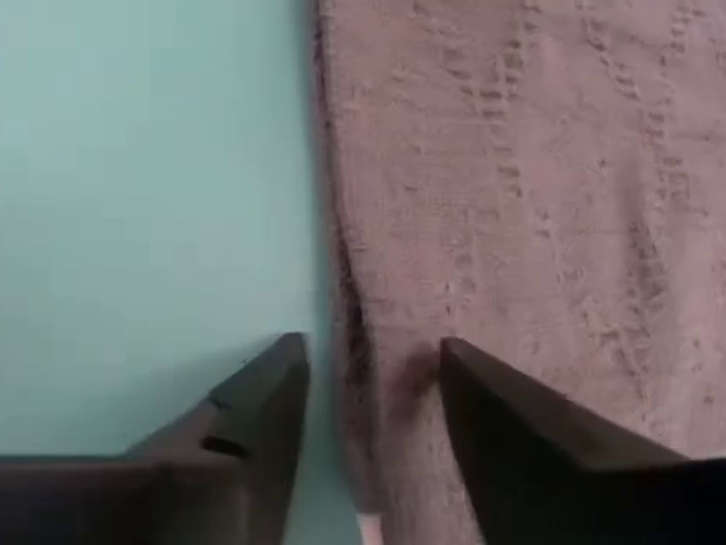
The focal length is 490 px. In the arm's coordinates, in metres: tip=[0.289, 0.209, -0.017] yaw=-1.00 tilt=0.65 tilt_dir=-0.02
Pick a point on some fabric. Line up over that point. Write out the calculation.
Fabric: pixel (566, 133)
Going straight down, the gripper lands at: (367, 357)
Offset right in the picture ≈ 0.057 m
Offset up in the picture ≈ 0.059 m
Picture right, in the arm's axes = (cos(yaw), sin(yaw)) = (cos(-1.00), sin(-1.00)) = (0.540, -0.841)
Picture up, in the arm's axes = (-sin(yaw), cos(yaw)) = (0.841, 0.540)
Move = offset right × picture right + offset up × picture up = 0.057 × (0.540, -0.841) + 0.059 × (0.841, 0.540) = (0.080, -0.016) m
New position = tip + move = (0.289, 0.209) + (0.080, -0.016) = (0.369, 0.193) m
Length of the move = √(0.080² + (-0.016)²) = 0.082 m
Lined up before the move (within 0.02 m)? 0.082 ≥ 0.02, so no
